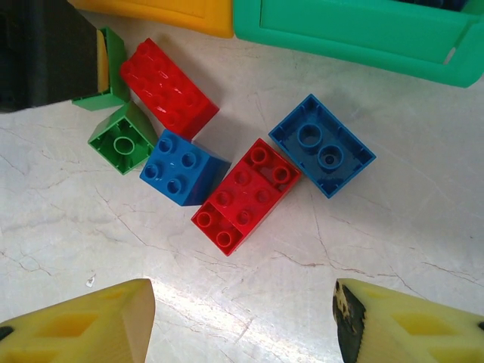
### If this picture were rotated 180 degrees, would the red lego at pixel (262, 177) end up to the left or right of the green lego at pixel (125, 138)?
left

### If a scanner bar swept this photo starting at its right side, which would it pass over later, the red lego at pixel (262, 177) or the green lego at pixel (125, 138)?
the green lego

